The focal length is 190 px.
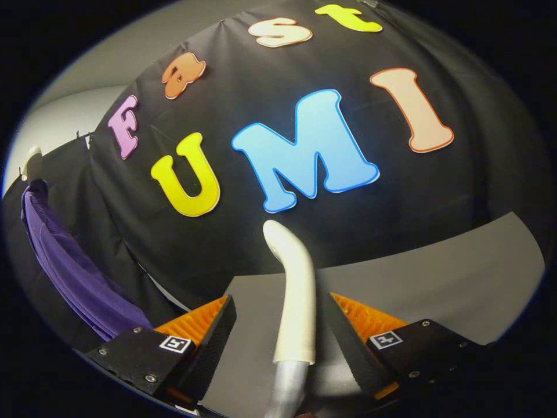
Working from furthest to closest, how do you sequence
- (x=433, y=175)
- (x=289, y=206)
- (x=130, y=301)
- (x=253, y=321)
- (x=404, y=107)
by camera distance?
(x=130, y=301) > (x=289, y=206) > (x=433, y=175) > (x=404, y=107) > (x=253, y=321)

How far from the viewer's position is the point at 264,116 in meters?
0.467

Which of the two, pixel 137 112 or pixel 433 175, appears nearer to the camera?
pixel 433 175

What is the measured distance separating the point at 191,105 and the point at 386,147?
0.641 meters

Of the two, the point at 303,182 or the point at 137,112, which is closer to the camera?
the point at 303,182

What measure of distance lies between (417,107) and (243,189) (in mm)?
579

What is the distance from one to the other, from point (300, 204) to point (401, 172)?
29.4 cm

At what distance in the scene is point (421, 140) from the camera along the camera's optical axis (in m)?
0.329

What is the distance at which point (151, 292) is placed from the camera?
0.797m

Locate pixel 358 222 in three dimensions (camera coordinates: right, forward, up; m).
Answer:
(0.223, 0.498, -0.040)

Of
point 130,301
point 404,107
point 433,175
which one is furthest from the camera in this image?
point 130,301

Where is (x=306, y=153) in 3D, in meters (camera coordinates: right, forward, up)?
(0.071, 0.469, 0.164)

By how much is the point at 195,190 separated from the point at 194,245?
0.275m

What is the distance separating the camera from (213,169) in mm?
612

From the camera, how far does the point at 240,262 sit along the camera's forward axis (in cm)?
72.8

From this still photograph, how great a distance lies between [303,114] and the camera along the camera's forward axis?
1.384 ft

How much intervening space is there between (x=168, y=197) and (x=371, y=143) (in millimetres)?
763

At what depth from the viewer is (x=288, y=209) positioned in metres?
0.559

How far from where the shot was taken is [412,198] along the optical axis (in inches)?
16.13

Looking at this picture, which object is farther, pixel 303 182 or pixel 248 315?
pixel 303 182

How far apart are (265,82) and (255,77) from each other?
0.134 ft

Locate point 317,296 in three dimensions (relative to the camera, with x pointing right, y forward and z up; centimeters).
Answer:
(5.0, 21.2, -12.5)

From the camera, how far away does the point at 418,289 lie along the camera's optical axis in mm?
143
